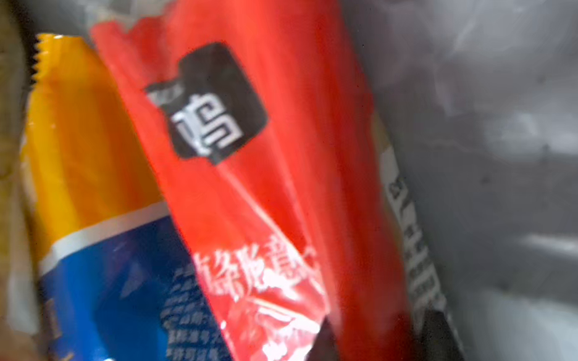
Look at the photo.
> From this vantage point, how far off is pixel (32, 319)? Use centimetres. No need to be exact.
16 centimetres
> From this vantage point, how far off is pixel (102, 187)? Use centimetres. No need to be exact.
14 centimetres
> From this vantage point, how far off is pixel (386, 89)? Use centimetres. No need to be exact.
10 centimetres
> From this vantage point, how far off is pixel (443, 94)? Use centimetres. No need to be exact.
9 centimetres
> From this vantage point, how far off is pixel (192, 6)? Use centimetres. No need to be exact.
9 centimetres
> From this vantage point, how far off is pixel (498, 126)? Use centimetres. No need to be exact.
8 centimetres
